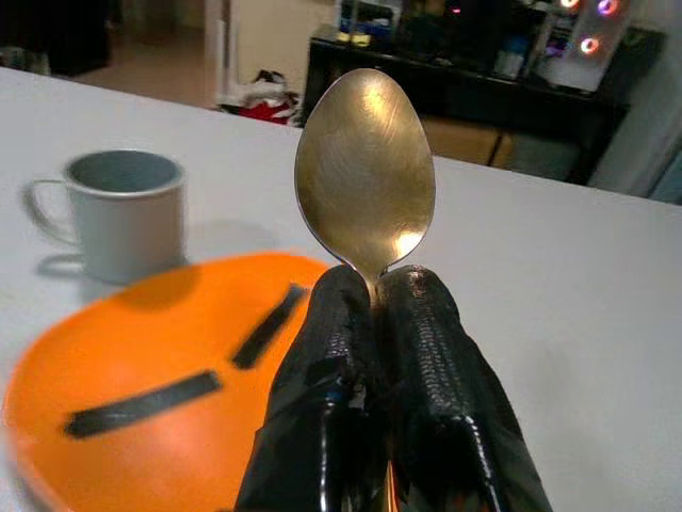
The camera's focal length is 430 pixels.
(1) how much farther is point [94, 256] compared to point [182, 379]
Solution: About 4.3 cm.
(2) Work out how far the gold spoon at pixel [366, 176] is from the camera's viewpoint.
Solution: About 11.8 cm.
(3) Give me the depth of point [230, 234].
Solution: About 40.0 cm.
